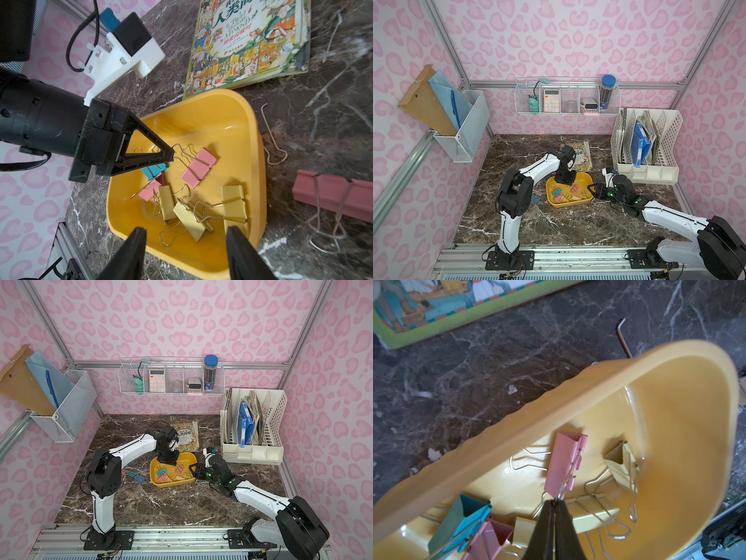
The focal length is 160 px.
- Quick one: depth of the pink binder clip at 200,169? Measure in mm. A rough figure will do.
- 226 mm
- Should you shift left or right to be lined up with the pink binder clip at 200,169?
- right
